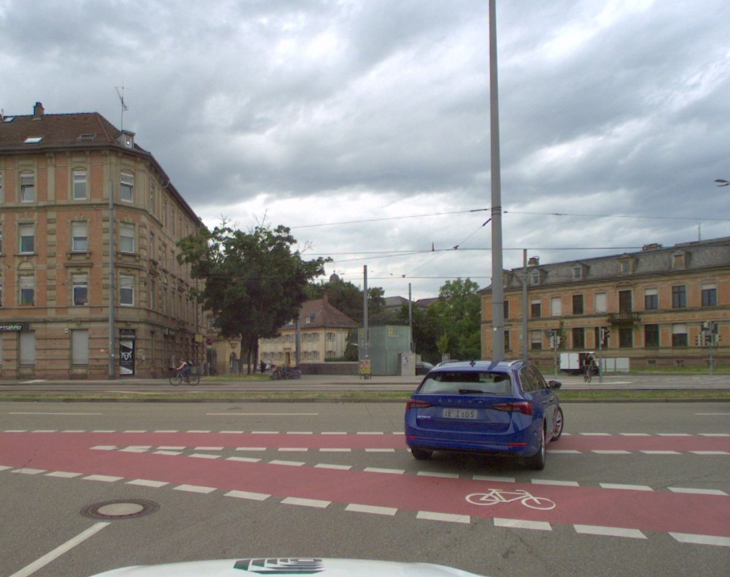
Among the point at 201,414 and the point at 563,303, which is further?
the point at 563,303

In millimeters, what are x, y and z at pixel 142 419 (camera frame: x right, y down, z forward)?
(-5481, 3129, 12194)

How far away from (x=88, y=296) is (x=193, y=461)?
1201 inches

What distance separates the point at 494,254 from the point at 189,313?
123 feet

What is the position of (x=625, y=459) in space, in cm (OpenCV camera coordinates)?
(365, 248, 838)

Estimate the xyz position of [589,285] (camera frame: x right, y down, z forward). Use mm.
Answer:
(26585, 106, 73102)

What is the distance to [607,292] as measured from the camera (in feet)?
236

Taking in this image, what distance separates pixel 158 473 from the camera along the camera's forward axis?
21.5ft

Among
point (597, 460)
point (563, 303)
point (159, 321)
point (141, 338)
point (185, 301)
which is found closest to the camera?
point (597, 460)

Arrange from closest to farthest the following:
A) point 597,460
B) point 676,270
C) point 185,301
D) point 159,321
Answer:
point 597,460, point 159,321, point 185,301, point 676,270

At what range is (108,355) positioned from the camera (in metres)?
32.9

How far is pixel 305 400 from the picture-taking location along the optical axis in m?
16.6

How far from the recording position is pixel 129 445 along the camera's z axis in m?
8.53

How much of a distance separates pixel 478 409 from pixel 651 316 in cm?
6872

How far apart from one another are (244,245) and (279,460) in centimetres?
2809

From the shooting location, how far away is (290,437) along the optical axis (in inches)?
386

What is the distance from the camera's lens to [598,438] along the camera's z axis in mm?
10172

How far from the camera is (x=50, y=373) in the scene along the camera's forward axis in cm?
3237

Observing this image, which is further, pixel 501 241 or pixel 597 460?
pixel 501 241

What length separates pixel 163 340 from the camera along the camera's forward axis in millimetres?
39974

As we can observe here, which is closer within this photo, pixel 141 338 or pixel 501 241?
pixel 501 241

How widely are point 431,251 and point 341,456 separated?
15229 mm

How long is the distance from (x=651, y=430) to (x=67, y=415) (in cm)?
1366
